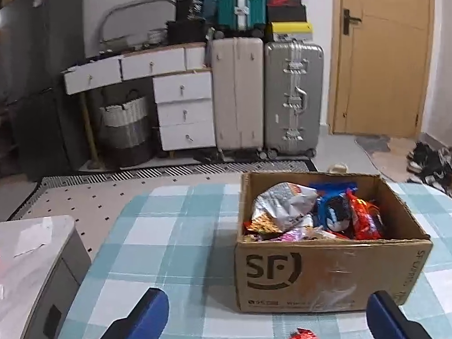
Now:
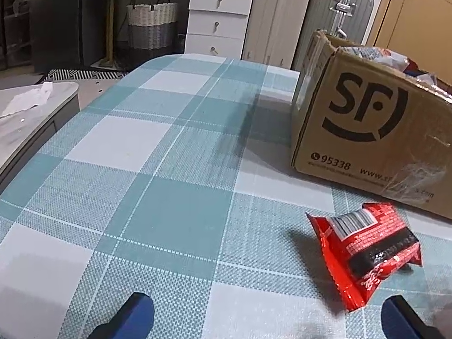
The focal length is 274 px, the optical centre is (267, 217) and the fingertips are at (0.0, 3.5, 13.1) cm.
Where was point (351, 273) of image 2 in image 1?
out of view
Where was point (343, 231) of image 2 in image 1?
out of view
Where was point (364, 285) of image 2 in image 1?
out of view
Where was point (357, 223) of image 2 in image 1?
out of view
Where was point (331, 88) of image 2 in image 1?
[243, 265]
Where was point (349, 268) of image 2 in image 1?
out of view
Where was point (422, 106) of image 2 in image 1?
[315, 257]
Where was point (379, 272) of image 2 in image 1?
out of view
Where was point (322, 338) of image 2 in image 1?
out of view
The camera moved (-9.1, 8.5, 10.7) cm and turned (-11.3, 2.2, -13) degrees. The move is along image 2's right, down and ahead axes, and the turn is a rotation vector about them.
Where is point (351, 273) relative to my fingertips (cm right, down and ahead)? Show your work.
In image 1: out of view, so can't triangulate
Estimated depth ~ 17.2 cm
Right of the camera ~ 5.6 cm
Down from the camera ~ 3.7 cm
From the fingertips = (right, down, depth) - fingertips = (5.6, 3.7, 17.2) - (0.0, 3.5, 13.1) = (5.6, 0.2, 4.1) cm
Between the fingers? no
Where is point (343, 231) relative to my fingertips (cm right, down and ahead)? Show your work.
In image 1: out of view, so can't triangulate
Estimated depth ~ 18.4 cm
Right of the camera ~ 5.3 cm
Down from the camera ~ 1.0 cm
From the fingertips = (right, down, depth) - fingertips = (5.3, 1.0, 18.4) - (0.0, 3.5, 13.1) = (5.3, -2.5, 5.3) cm
Between the fingers? no
